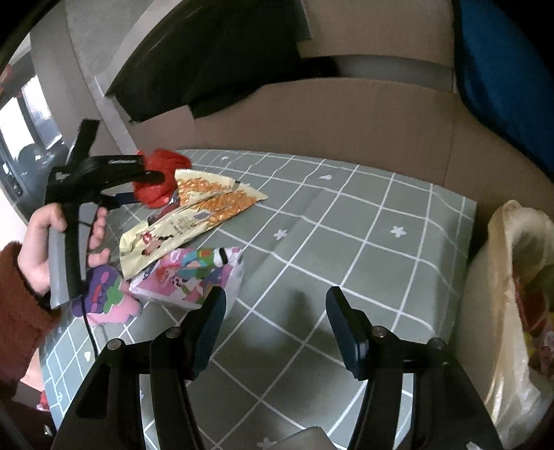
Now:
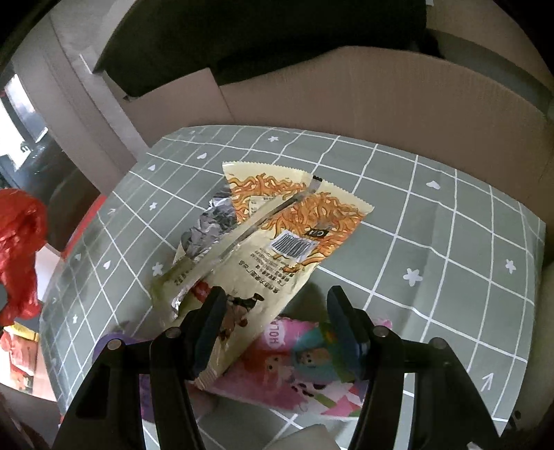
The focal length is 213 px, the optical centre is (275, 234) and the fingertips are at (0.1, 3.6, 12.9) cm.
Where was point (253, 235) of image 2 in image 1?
[184, 210]
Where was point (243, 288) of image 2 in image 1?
[166, 232]
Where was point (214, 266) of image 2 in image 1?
[158, 225]
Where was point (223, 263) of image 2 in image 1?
[163, 223]
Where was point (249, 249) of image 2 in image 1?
[179, 217]
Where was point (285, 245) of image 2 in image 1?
[200, 215]
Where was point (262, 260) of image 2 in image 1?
[182, 221]
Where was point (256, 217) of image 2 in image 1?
[190, 203]
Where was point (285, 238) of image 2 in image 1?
[202, 213]
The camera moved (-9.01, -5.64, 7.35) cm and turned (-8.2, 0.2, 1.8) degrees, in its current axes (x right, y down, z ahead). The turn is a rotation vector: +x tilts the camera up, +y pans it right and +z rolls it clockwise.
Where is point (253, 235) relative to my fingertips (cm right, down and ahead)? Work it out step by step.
In image 1: (184, 210)
Lens distortion: too large to triangulate
Estimated depth: about 15.3 cm
Right of the camera = (x - centre x) * depth / focal length = (253 - 275) * 15.3 / 213 = -1.6 cm
Down from the camera = (y - centre y) * depth / focal length = (235 - 234) * 15.3 / 213 = 0.1 cm
Offset = (right, down, depth) - fingertips = (-1.6, 0.1, 15.3) - (0.1, 3.6, 12.9) = (-1.7, -3.5, 2.4) cm
Between the fingers? no
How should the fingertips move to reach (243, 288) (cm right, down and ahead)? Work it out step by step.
In image 1: (166, 232)
Lens distortion: small
With the camera's turn undone = (166, 232) rotated by (8.2, -0.2, -1.8) degrees = (163, 205)
Parallax in y = 205 - 288 = -83 px
Pixels from centre = 205 - 234 = -29 px
Depth = (focal length * move down - pixels from centre * move ahead) / parallax = (213 * (-5.64) - (-29) * 7.35) / (-83) = (-1201.32 - (-213.15)) / (-83) = -988.17 / (-83) = 11.9 cm
Right of the camera = (x - centre x) * depth / focal length = (243 - 275) * 11.9 / 213 = -1.8 cm
Down from the camera = (y - centre y) * depth / focal length = (288 - 234) * 11.9 / 213 = 3.0 cm
Offset = (right, down, depth) - fingertips = (-1.8, 3.0, 11.9) - (0.1, 3.6, 12.9) = (-1.9, -0.6, -1.0) cm
Between the fingers? yes
